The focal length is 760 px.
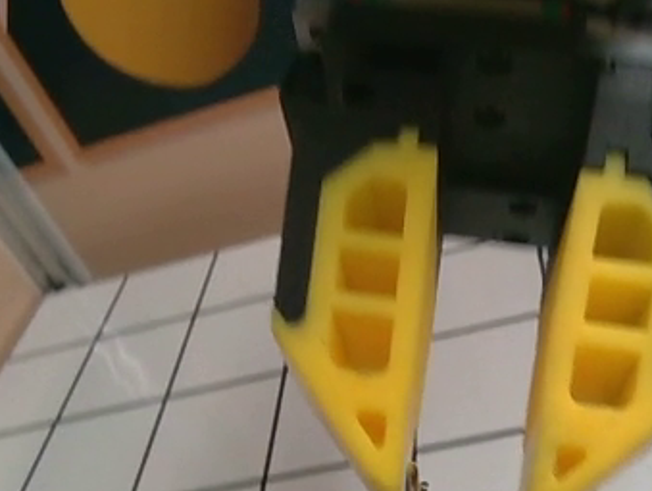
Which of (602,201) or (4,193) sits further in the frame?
(4,193)

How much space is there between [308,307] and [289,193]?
2.1 centimetres

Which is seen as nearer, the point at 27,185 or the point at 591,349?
the point at 591,349

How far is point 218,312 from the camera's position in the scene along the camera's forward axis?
0.665 m

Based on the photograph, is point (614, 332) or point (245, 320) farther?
point (245, 320)

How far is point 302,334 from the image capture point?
131mm

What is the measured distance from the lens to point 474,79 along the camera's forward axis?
14.6 centimetres

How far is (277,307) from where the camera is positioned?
13.3 centimetres

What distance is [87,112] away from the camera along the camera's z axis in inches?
30.63

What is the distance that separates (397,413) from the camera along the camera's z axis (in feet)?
0.411

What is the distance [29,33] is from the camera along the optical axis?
0.738 metres

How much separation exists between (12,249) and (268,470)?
0.481 meters

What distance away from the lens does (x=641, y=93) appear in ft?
0.430

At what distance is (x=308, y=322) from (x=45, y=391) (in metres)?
0.592

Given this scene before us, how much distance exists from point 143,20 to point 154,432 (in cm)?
37.6

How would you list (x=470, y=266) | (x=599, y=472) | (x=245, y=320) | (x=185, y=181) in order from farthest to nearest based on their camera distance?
(x=185, y=181) → (x=245, y=320) → (x=470, y=266) → (x=599, y=472)

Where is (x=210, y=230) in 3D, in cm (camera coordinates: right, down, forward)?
(-12.1, -1.5, 82.9)

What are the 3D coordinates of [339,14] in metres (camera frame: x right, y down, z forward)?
(0.003, -0.044, 0.149)

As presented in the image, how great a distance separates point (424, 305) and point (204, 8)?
62.8 centimetres

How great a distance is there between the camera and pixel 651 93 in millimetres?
131

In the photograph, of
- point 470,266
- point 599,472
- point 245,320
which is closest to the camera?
point 599,472

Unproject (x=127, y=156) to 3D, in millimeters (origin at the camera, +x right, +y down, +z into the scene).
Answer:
(-198, -88, 799)

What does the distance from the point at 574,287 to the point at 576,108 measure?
0.040m
